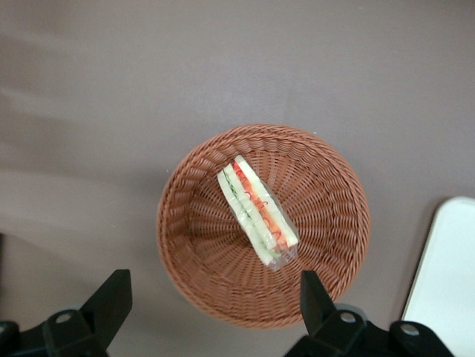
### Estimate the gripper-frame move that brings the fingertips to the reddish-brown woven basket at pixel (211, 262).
1.2 inches left, 4.6 inches down, 10.5 inches forward.

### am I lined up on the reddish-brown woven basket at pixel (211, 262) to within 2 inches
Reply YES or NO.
NO.

